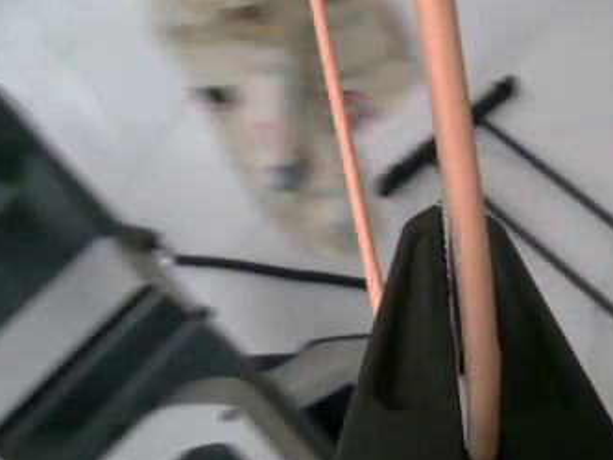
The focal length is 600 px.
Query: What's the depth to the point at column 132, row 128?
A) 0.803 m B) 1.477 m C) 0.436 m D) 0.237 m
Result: B
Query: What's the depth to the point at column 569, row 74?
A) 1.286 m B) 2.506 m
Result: A
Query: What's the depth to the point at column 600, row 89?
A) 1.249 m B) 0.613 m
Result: A
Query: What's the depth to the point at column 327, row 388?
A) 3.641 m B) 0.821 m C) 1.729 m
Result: B
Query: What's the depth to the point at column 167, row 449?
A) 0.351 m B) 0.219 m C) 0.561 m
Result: A
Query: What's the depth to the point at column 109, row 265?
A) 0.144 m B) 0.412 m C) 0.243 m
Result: B
